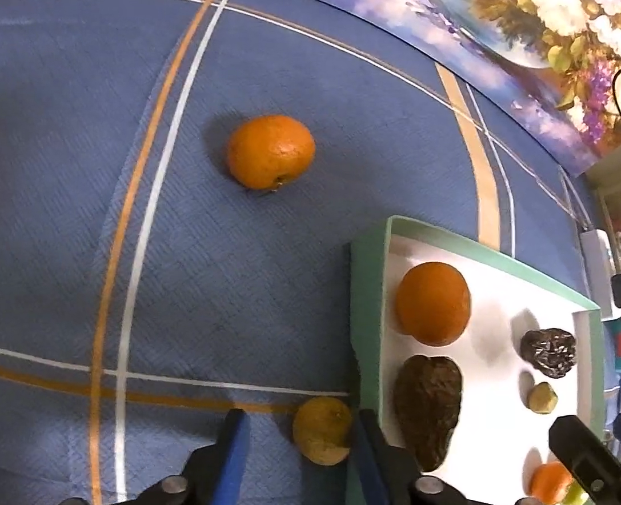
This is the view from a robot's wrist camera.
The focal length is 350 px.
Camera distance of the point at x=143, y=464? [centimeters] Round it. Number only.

10

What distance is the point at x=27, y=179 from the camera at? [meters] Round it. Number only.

0.11

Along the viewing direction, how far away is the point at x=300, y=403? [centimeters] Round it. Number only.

13

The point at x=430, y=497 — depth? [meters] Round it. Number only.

0.06

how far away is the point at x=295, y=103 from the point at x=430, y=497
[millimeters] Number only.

181

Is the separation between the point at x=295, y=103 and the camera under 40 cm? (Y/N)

Y.

